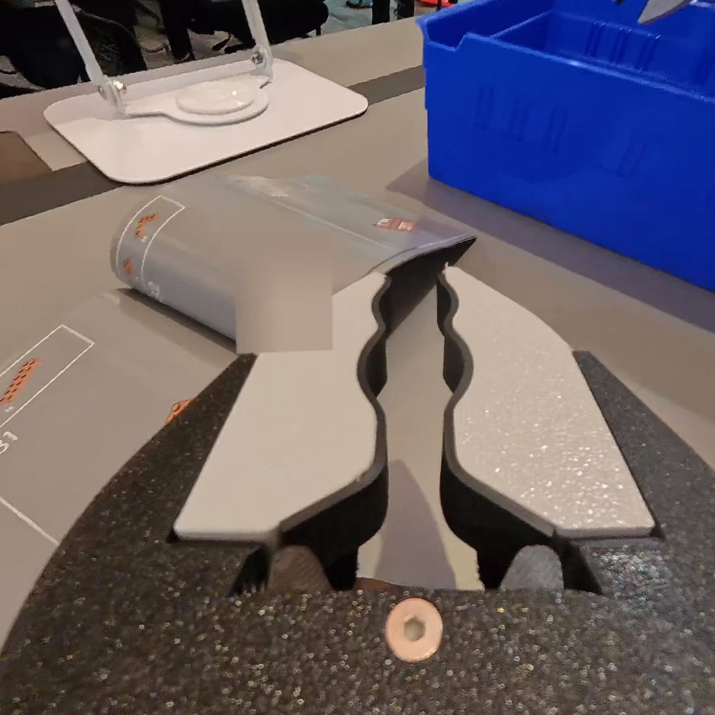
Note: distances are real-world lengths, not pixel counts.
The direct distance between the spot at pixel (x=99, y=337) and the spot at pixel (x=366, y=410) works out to 183mm.
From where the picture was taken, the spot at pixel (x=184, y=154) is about 348mm away.
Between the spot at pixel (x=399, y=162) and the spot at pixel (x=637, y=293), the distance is 198mm.
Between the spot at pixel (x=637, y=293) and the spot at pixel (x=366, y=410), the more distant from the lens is the spot at pixel (x=637, y=293).
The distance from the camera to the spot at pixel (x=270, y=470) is 76mm.
